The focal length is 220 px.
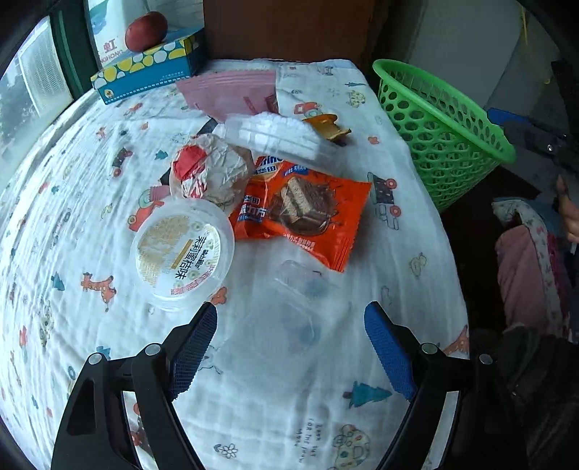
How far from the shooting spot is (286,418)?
10.6cm

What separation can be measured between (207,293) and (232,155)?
0.286 feet

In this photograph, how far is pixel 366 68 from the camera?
0.317 m

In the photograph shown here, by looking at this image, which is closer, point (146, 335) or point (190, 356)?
point (190, 356)

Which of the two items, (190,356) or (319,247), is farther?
(319,247)

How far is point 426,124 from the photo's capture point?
0.665ft

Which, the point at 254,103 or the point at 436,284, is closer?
the point at 254,103

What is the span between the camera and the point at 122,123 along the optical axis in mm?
228

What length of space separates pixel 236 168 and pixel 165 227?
0.059m

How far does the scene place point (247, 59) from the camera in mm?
308

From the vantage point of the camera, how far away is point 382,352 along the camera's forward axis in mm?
86

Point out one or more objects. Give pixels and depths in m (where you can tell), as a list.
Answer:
- printed cloth (72, 202)
- red fruit (146, 30)
- clear lidded box (295, 319)
- round lidded cup (182, 253): 0.119 m
- crumpled paper ball (210, 169): 0.127 m
- tissue box (144, 68)

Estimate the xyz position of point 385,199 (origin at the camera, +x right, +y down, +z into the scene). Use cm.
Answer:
(8.3, -4.0, 17.5)

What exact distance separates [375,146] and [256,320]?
0.196 meters

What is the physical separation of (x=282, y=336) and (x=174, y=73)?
42.5 centimetres

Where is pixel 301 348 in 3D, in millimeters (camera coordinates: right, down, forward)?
(8, 63, 127)

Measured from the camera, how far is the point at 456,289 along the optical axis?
0.137 meters

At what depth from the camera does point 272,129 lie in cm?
12.2
